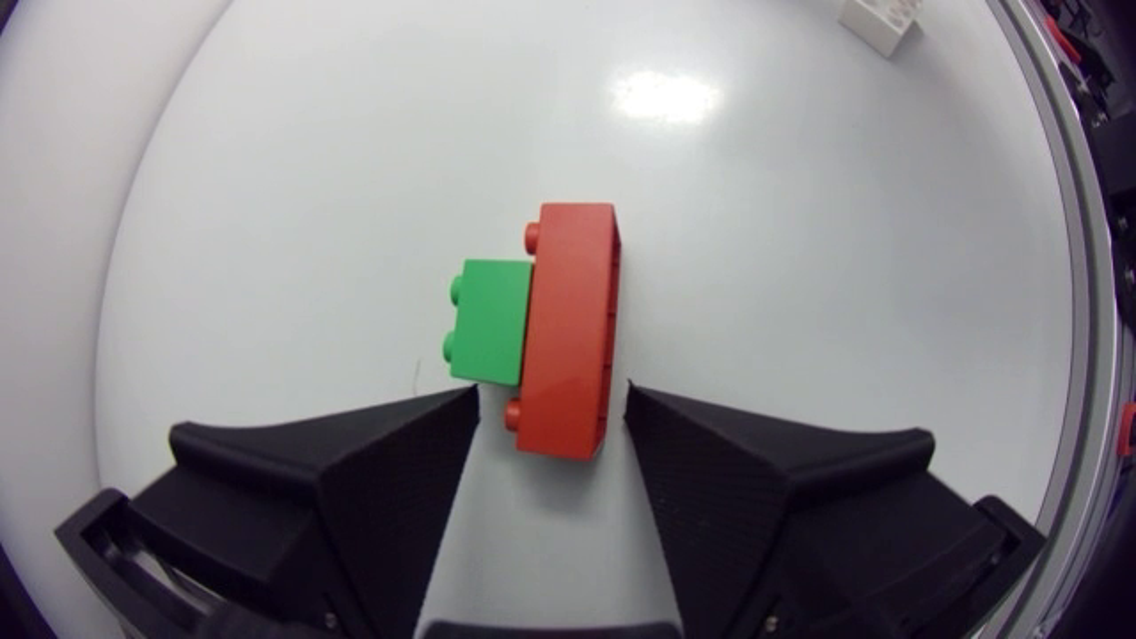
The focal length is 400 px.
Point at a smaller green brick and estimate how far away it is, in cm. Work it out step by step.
Location: (483, 347)
Edges: (480, 380), (492, 261)
Span in pixels = √((492 − 480)² + (380 − 261)²) = 120 px
True span ≈ 3.0 cm
Distance from the camera = focal length × true span ÷ span in pixels = 400 × 3.0 ÷ 120 = 10.0 cm
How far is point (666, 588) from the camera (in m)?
0.10
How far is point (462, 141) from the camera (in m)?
0.15
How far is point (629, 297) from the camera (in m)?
0.12
